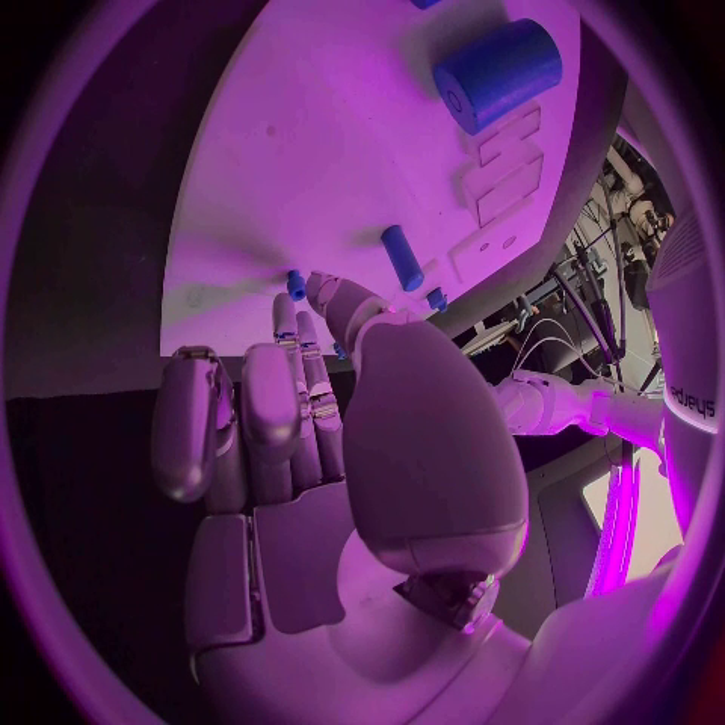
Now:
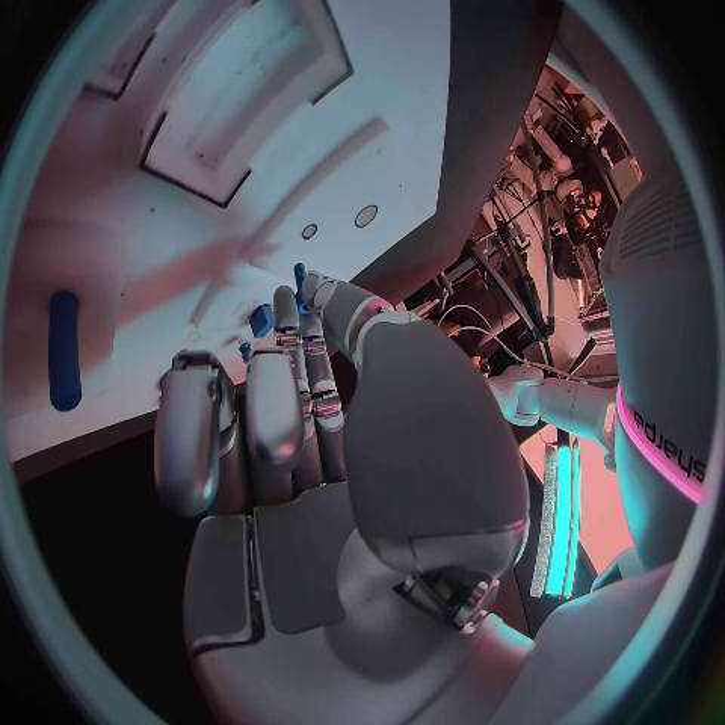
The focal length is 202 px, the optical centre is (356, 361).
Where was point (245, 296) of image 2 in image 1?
[434, 278]
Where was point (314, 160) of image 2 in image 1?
[500, 211]
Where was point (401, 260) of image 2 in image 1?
[507, 275]
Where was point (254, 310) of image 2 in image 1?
[430, 290]
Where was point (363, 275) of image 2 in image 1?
[485, 282]
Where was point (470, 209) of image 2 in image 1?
[559, 238]
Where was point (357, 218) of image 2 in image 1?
[503, 243]
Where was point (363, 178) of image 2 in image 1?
[514, 222]
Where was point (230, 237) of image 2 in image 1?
[453, 239]
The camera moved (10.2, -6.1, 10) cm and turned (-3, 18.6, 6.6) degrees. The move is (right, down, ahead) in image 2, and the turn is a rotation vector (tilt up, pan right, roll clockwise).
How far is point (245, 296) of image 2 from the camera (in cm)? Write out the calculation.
Same point in image 1: (434, 278)
Lens distortion: too large to triangulate
Depth ≈ 15.4 cm
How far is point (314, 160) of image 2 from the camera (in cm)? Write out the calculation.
Same point in image 1: (500, 211)
Lens distortion: too large to triangulate
Depth ≈ 9.0 cm
